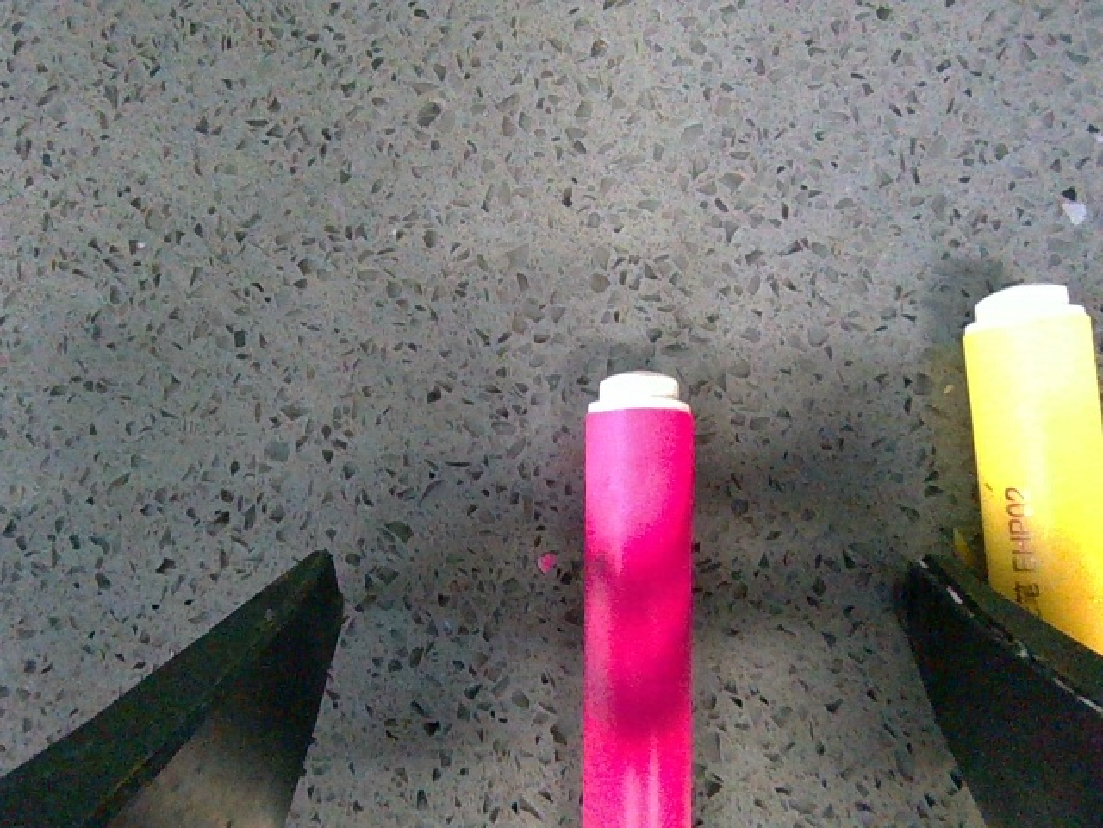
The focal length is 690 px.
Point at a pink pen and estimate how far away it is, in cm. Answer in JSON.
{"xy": [638, 689], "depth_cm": 9.2}
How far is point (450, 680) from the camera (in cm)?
10.6
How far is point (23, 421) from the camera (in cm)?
11.7
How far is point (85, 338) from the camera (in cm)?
11.7
